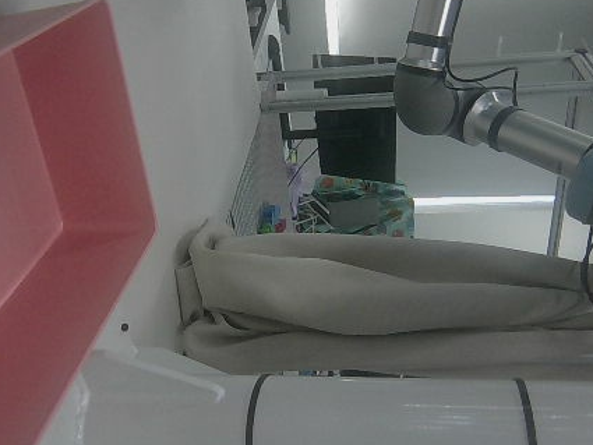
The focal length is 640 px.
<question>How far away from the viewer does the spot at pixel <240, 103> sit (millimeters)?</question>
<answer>1536 millimeters</answer>
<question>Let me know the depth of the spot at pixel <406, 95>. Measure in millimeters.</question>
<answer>1252 millimeters</answer>
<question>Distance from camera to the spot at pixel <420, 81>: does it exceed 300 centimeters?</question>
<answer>No</answer>
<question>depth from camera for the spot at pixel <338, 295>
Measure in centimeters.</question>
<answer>99.6 centimeters</answer>
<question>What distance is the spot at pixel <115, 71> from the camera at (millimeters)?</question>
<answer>566 millimeters</answer>
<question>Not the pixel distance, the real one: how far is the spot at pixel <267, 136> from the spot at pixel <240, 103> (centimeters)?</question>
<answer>36.7 centimeters</answer>
